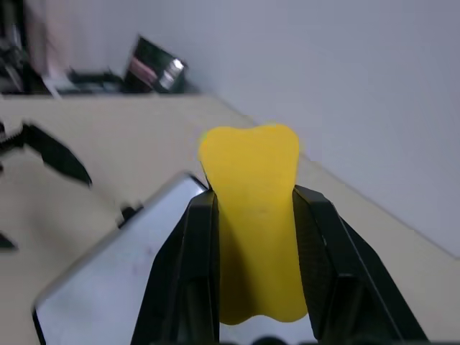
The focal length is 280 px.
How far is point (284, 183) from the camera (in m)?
0.094
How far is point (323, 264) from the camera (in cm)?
6.6
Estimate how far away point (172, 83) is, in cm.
86.9
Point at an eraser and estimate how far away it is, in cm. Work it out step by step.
Position in the image: (253, 223)
Edges: (247, 128), (257, 315)
Span in pixels = √((257 - 247)² + (315 - 128)²) = 187 px
Actual span ≈ 6.1 cm
Depth = focal length × actual span / span in pixels = 280 × 6.1 / 187 = 9.1 cm
